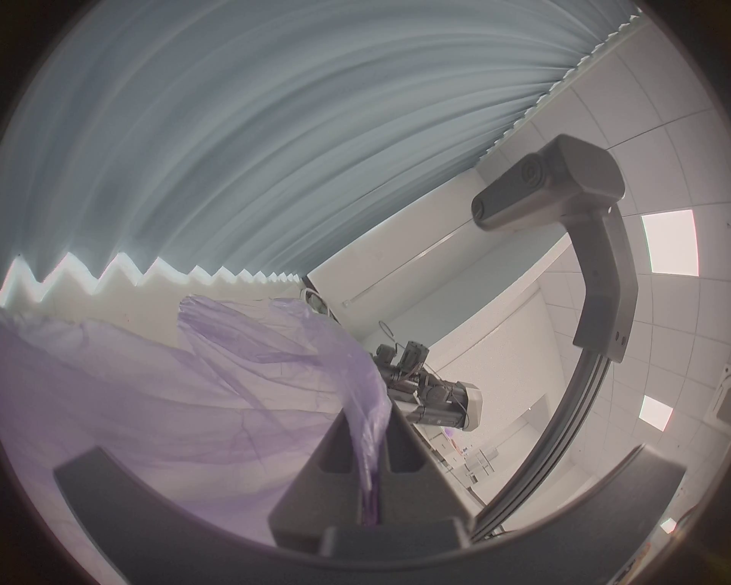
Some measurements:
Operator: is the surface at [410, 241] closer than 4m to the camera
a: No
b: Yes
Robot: b
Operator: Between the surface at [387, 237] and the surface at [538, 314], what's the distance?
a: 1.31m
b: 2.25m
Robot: b
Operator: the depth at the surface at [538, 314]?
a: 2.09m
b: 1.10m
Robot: a
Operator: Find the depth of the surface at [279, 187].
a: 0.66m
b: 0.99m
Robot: a
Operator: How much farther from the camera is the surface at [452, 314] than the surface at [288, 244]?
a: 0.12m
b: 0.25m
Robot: b
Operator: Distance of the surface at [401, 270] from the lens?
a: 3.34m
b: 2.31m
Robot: b
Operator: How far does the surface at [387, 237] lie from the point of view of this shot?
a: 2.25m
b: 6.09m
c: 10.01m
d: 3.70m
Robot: a
